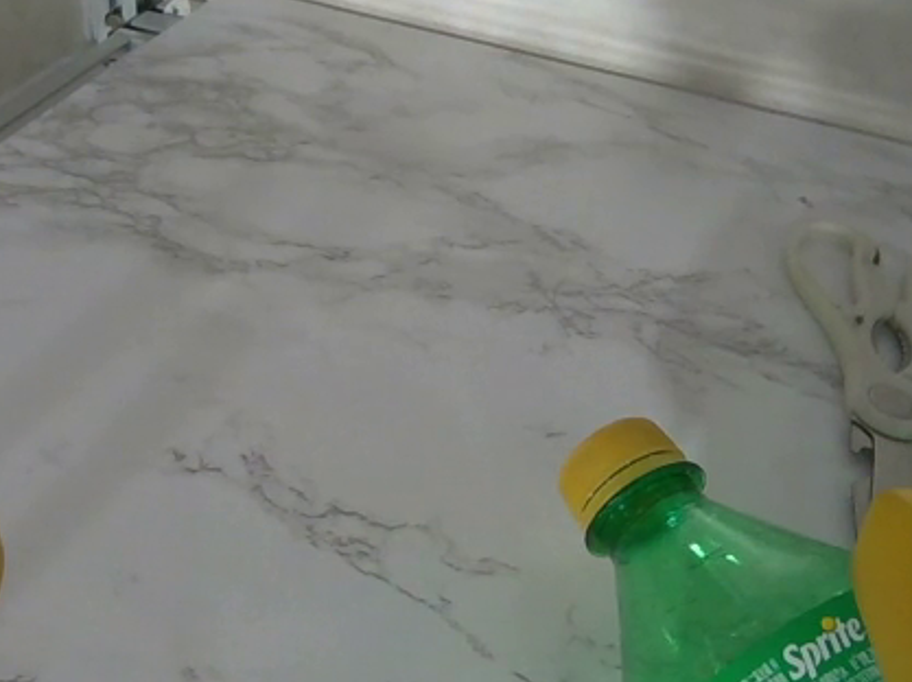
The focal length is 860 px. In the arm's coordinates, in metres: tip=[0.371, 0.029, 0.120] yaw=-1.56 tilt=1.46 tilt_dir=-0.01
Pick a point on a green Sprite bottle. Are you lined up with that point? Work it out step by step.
Green Sprite bottle: at (749, 661)
Where the gripper would land if lowered vertically: below the picture
Gap right in the picture ≈ 0.064 m
Gap up in the picture ≈ 0.020 m
Picture right, in the arm's axes = (cos(yaw), sin(yaw)) = (cos(-1.56), sin(-1.56)) = (0.011, -1.000)
Picture up, in the arm's axes = (-sin(yaw), cos(yaw)) = (1.000, 0.011)
Move = gap right * picture right + gap up * picture up = 0.064 * (0.011, -1.000) + 0.020 * (1.000, 0.011) = (0.021, -0.064) m
Target = tip + move = (0.371, 0.029) + (0.021, -0.064) = (0.392, -0.035) m
Distance to move = sqrt(0.021^2 + (-0.064)^2) = 0.067 m
Lined up (within 0.02 m)? 0.067 >= 0.02, so no
